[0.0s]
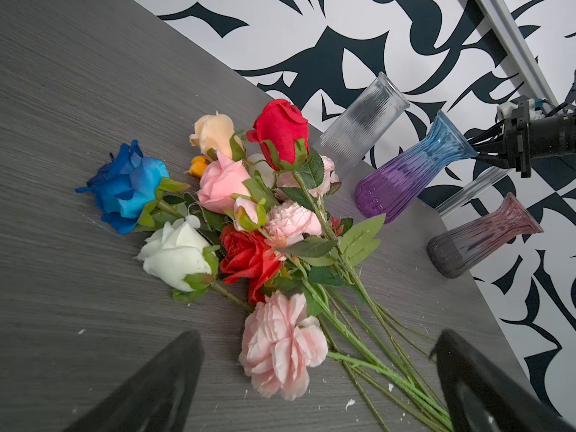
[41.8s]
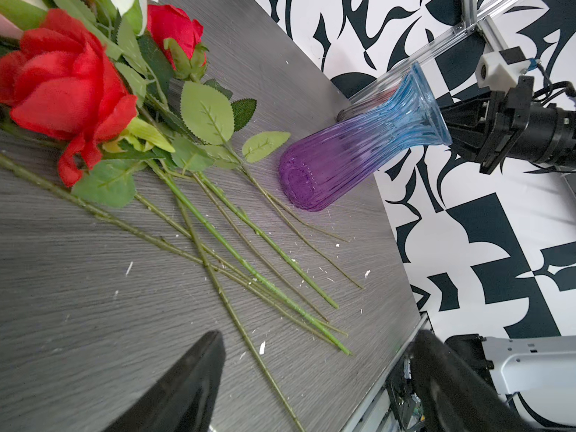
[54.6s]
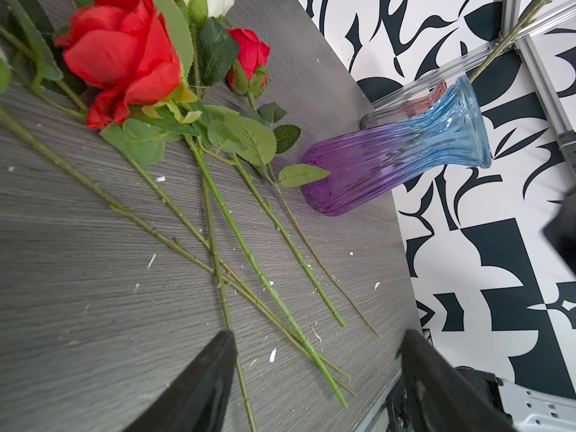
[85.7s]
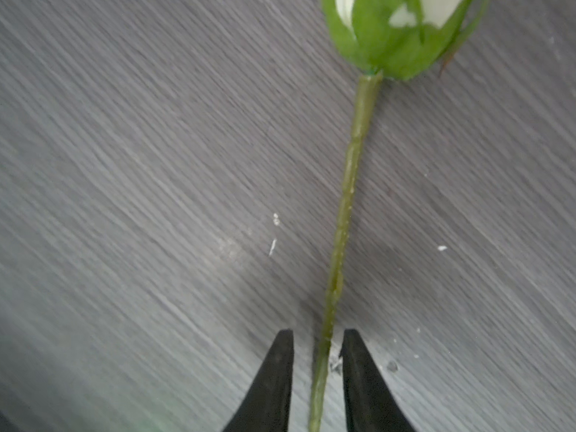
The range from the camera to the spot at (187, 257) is 11.5 cm.
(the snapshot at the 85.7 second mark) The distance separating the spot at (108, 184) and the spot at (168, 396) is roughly 9.5 cm.
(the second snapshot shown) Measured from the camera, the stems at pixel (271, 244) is 31.4 cm away.
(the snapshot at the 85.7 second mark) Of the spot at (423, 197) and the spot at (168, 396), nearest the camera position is the spot at (423, 197).
